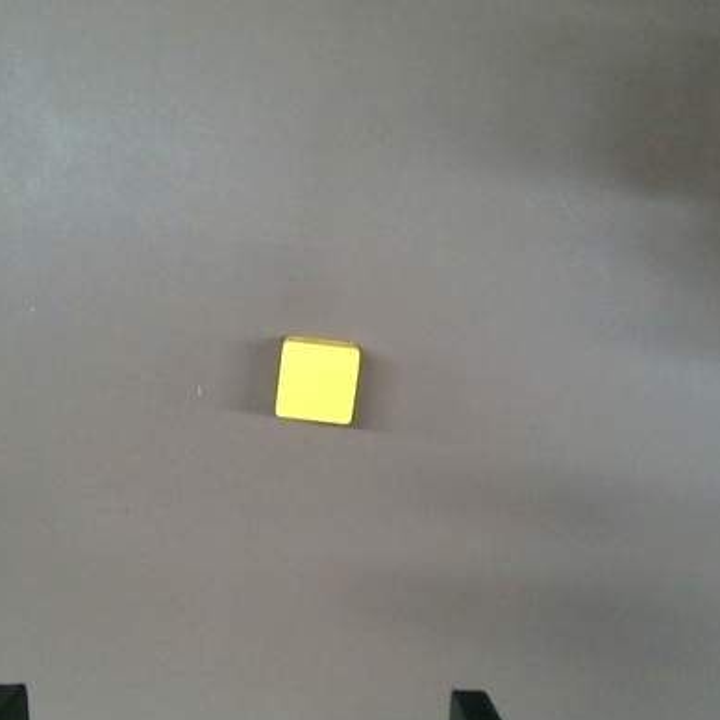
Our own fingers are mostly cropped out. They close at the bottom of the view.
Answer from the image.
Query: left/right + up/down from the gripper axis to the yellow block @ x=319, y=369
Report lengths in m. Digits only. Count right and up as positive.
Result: +0.030, +0.075
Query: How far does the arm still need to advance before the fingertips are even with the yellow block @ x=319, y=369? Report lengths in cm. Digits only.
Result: 30.9
